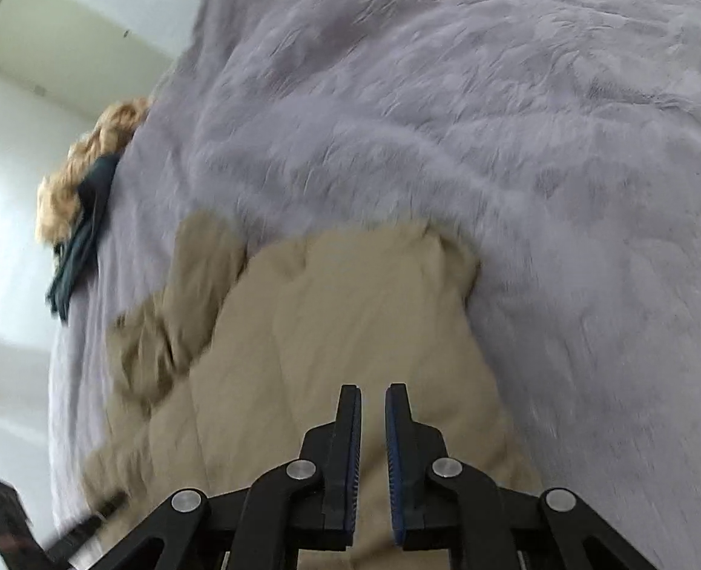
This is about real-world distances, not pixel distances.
### Tell me the distance between the spot at pixel (323, 501) and the spot at pixel (153, 140). Use a full sentence.
The estimated distance from the spot at pixel (153, 140) to the spot at pixel (323, 501) is 748 mm.

### Please compute the straight-line distance between the spot at pixel (301, 176) and the spot at pixel (307, 515). Use a full sentence.
In the real scene, the spot at pixel (301, 176) and the spot at pixel (307, 515) are separated by 285 mm, point to point.

### The spot at pixel (263, 513) or the spot at pixel (98, 392): which one is farther away from the camera? Use a full sentence.
For the spot at pixel (263, 513) versus the spot at pixel (98, 392), the deeper object is the spot at pixel (98, 392).

### What's the 3D distance the spot at pixel (98, 392) to the spot at pixel (462, 364)? Use a full sentence.
Going straight from the spot at pixel (98, 392) to the spot at pixel (462, 364) covers 596 mm.

